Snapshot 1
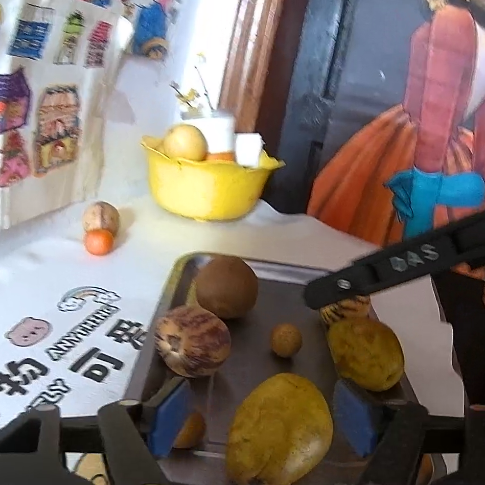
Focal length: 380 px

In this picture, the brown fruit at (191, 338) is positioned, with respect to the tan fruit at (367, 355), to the left.
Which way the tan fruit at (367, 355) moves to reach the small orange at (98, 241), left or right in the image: left.
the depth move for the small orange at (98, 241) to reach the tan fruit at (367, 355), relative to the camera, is closer
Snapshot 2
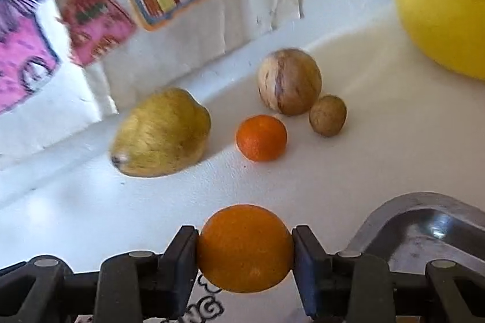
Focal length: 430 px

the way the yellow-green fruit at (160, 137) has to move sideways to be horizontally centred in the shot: right.
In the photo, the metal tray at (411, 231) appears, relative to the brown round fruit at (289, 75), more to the right.
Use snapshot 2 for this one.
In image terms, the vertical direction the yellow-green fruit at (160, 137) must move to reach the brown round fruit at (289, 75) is up.
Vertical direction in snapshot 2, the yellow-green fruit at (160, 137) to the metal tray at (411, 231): down.
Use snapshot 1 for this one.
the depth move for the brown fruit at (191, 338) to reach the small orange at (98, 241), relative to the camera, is farther
